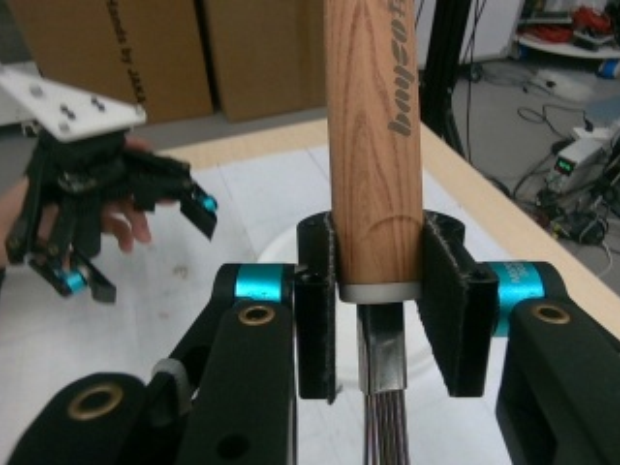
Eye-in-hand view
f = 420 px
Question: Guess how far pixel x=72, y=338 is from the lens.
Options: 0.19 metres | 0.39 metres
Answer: 0.39 metres

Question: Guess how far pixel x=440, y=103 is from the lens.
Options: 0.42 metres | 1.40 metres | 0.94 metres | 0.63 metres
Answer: 1.40 metres

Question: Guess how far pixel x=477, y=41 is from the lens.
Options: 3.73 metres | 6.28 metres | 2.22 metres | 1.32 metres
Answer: 2.22 metres

